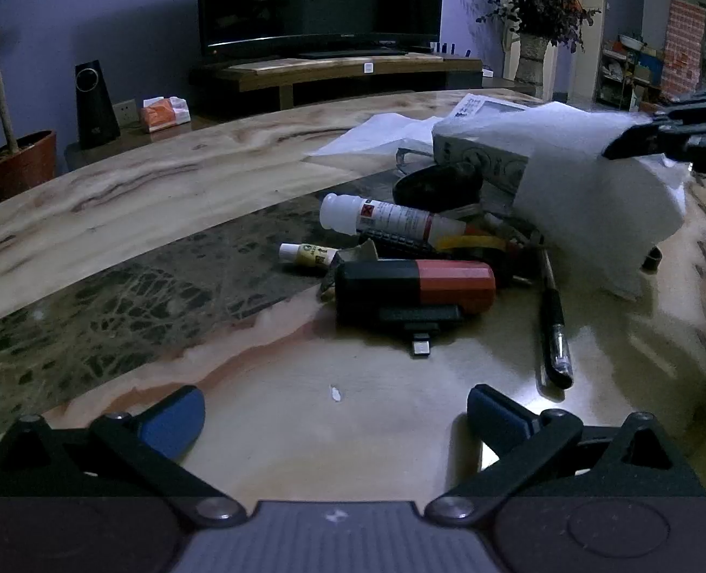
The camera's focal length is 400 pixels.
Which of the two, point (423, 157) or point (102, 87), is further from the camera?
point (102, 87)
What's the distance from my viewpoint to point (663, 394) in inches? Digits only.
6.1
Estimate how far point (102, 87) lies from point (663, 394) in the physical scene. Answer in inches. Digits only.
50.2
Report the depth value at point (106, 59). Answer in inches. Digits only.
38.6
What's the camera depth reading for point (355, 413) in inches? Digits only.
6.0
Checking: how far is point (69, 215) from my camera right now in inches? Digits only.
11.8
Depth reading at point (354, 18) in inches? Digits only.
48.4
